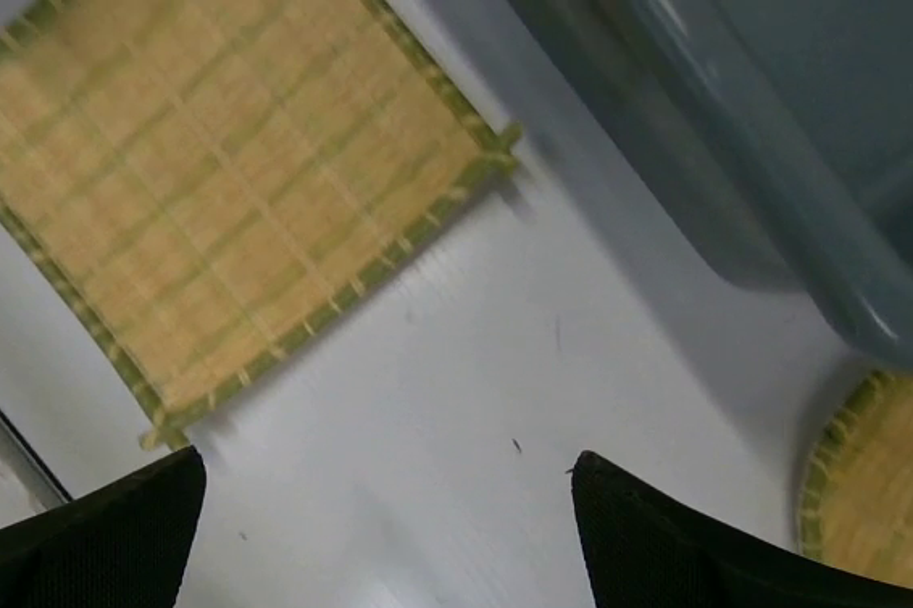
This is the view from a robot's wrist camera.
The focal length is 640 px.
How much approach distance remains between the fingertips and the grey bin at x=775, y=189 (inches)? Roughly is fine. Write numbers in words.
Answer:
Four inches
In the left-right direction, how far is the grey bin at x=775, y=189 from the fingers (inches)? Roughly is fine. Write numbers in words.
Answer:
Five inches right
